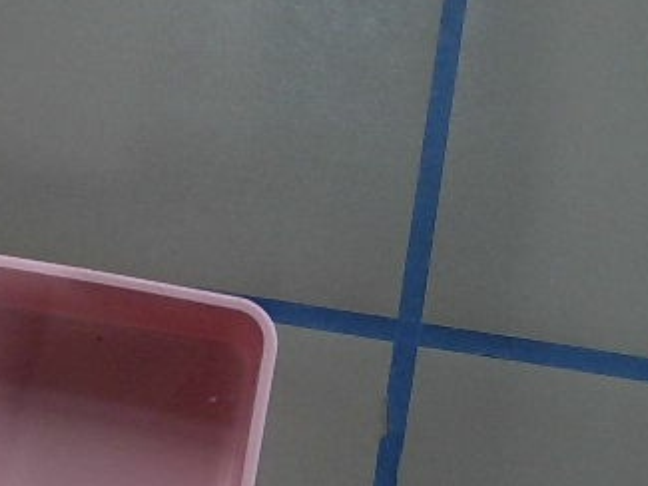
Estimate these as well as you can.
(1) Now find how far the surface at <331, 421> is from the surface at <276, 433>. [cm]
Solution: 2.5
(2) Please compute the straight-line distance between the surface at <162, 218> and the surface at <471, 325>. [cm]
Solution: 14.4
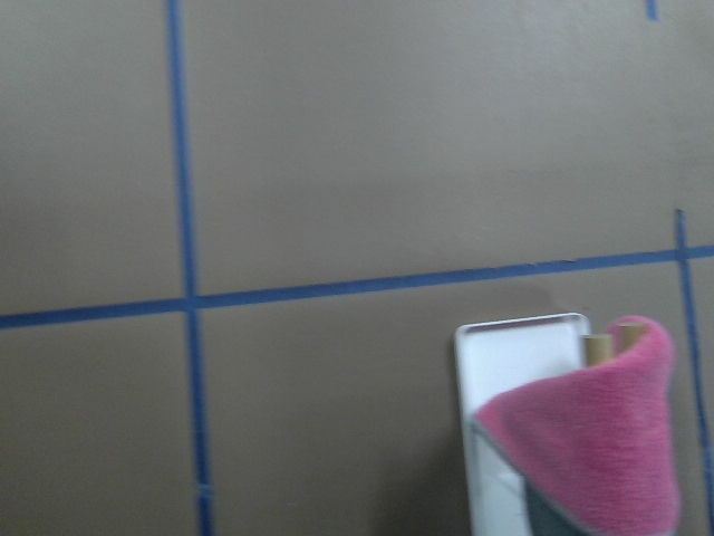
(3) Now find how far the surface at <19, 179> is from the surface at <523, 321>. [cm]
Solution: 39.4
(4) Please compute the straight-line distance between the surface at <653, 408> and the surface at <108, 247>. [cm]
Solution: 36.5
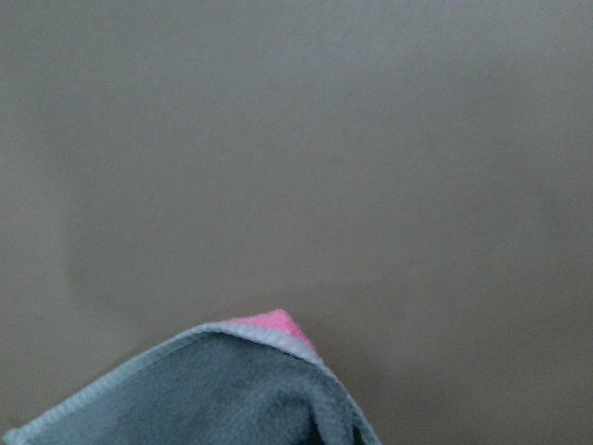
(5) Now find how far the surface at <218, 168> is from the surface at <401, 295>. [cm]
Solution: 8.8
(6) Please compute the straight-line distance between the surface at <83, 95> and the surface at <536, 36>. [cm]
Solution: 16.8
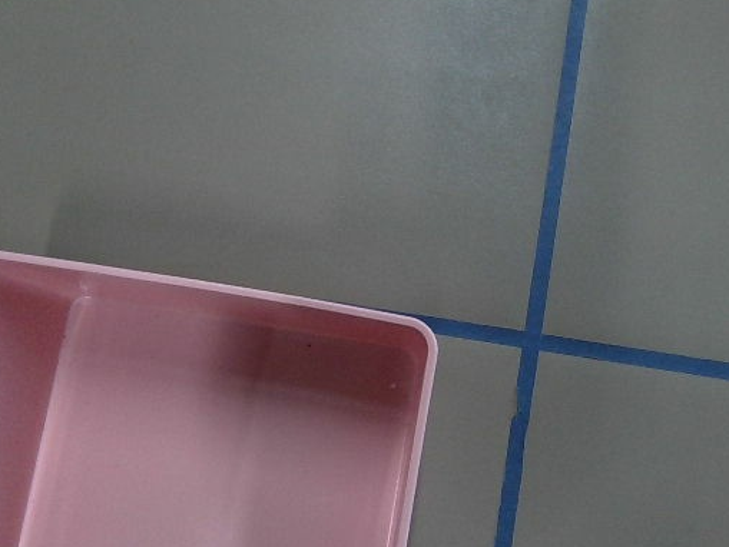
(7) Now find how far the surface at <454, 440> is from the surface at <711, 368>. [cm]
Solution: 15.7
(8) Please compute the straight-line distance between the surface at <494, 330> and the surface at <22, 477>. [cm]
Solution: 30.0
